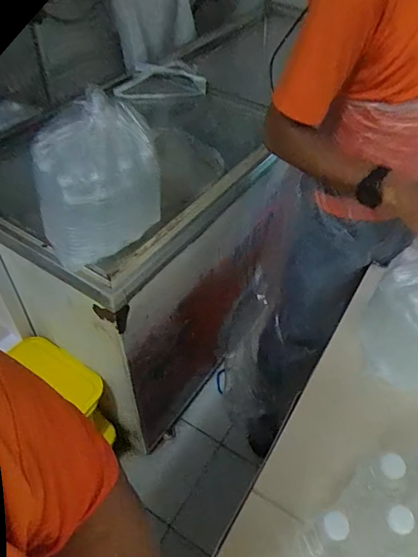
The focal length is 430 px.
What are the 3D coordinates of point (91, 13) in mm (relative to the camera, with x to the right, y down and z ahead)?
(-361, -817, 1320)

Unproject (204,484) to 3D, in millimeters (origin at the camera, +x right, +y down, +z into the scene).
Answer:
(-15, 728, 1515)

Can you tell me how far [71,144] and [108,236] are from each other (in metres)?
0.192

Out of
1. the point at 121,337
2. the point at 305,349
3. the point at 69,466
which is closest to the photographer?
the point at 69,466

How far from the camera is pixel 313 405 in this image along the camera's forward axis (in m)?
0.846

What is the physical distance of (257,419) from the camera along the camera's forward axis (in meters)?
1.524

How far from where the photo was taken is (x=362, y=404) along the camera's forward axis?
2.684ft

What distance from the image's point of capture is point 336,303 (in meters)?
1.097

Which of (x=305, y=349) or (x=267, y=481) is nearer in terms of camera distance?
(x=267, y=481)

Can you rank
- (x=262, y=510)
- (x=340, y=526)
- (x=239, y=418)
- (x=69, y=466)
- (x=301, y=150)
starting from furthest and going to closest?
(x=239, y=418) > (x=301, y=150) > (x=262, y=510) > (x=340, y=526) > (x=69, y=466)

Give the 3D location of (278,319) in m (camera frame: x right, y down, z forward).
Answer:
(0.212, 0.124, 1.313)

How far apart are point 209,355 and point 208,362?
0.086 feet

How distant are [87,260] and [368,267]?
62.9 cm

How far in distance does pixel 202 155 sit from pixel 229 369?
0.759 m

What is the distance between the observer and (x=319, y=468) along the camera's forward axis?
0.847 meters

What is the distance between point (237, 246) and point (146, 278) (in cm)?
41.7

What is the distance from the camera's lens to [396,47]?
0.652 metres

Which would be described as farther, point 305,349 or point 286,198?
point 305,349

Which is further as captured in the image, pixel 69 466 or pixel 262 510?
pixel 262 510

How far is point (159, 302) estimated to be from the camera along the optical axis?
98.3 centimetres

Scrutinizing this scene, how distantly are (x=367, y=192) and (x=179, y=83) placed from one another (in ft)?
3.739

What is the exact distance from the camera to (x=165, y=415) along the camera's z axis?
147.5 cm

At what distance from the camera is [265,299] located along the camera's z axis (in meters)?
1.341
